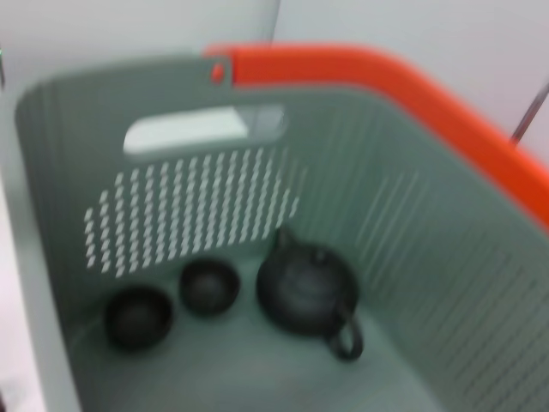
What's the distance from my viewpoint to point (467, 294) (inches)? 13.7
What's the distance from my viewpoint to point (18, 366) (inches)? 13.5
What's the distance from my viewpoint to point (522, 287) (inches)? 12.3
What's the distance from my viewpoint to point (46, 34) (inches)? 22.9
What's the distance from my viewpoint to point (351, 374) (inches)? 15.2
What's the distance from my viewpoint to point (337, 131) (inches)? 15.1
